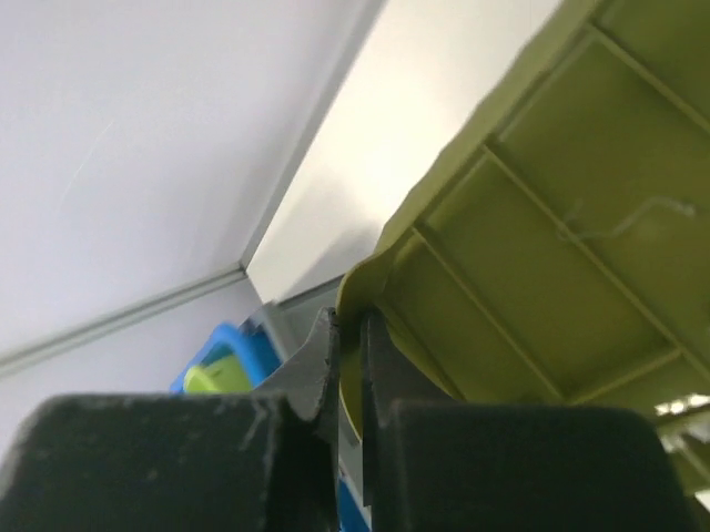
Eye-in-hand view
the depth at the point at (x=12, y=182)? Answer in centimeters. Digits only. 35.3
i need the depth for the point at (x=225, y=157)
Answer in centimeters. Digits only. 48.2
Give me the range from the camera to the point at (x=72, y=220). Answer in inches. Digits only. 17.3
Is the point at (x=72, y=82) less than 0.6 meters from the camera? Yes
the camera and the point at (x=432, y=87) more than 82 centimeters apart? No
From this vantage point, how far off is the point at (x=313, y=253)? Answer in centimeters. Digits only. 58.2
